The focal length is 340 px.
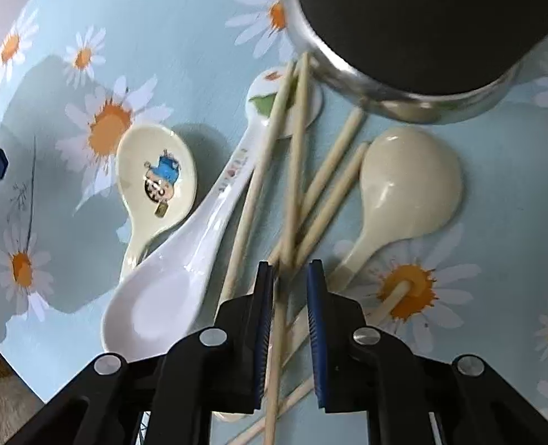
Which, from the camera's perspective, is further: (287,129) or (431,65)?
(287,129)

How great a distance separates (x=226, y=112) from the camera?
141 millimetres

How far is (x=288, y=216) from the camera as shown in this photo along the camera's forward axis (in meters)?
0.134

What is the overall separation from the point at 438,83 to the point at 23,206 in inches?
8.79

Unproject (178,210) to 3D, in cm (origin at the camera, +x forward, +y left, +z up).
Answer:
(13.9, 4.0, 0.5)

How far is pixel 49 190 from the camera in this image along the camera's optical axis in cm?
16.0

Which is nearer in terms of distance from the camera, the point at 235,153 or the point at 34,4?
the point at 235,153

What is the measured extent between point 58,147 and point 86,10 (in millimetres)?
86

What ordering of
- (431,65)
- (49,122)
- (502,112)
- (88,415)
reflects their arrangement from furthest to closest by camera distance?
(49,122) > (502,112) > (431,65) > (88,415)

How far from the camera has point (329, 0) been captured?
0.087m

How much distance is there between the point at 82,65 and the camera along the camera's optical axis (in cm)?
15.5

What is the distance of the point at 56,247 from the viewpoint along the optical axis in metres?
0.160

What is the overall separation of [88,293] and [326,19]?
167 mm

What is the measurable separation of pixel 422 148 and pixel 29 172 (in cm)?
20.6

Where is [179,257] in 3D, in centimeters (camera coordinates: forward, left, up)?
(13.9, 3.9, -1.5)

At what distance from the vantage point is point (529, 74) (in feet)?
0.383

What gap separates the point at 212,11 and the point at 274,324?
147 mm

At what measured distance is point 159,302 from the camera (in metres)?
0.135

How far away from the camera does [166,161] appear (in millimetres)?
140

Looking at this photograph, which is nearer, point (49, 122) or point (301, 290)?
point (301, 290)

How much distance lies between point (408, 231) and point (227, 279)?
74 millimetres

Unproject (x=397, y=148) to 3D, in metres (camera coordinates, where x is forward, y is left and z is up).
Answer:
(0.122, -0.047, 0.027)

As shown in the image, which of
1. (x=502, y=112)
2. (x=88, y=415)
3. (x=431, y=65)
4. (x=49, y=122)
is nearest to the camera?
(x=88, y=415)
